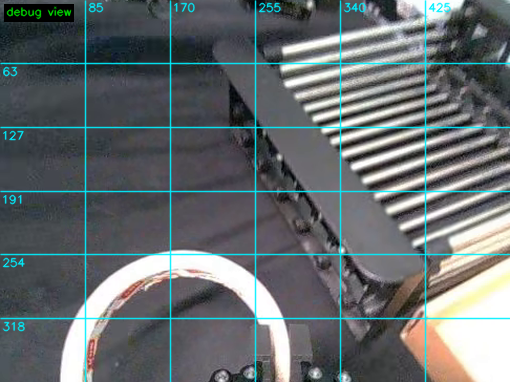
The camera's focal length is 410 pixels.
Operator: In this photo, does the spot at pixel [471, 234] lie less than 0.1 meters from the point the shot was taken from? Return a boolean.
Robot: False
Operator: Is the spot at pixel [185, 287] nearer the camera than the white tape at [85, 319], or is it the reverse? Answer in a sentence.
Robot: Of the spot at pixel [185, 287] and the white tape at [85, 319], the one in front from the camera's view is the white tape at [85, 319].
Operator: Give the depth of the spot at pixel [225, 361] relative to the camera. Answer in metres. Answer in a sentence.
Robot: The scene depth at the spot at pixel [225, 361] is 0.241 meters.
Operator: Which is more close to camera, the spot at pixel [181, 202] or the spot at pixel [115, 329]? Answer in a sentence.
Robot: Of the spot at pixel [181, 202] and the spot at pixel [115, 329], the camera is closer to the spot at pixel [115, 329].
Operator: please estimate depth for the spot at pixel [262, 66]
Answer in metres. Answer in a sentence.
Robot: From the viewpoint of this photo, the spot at pixel [262, 66] is 0.292 meters away.
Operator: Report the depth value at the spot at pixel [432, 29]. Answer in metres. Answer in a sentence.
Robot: The picture puts the spot at pixel [432, 29] at a depth of 0.379 meters.
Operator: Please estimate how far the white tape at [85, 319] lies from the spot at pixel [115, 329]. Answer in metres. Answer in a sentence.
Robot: In the real scene, the white tape at [85, 319] and the spot at pixel [115, 329] are separated by 0.083 meters, point to point.
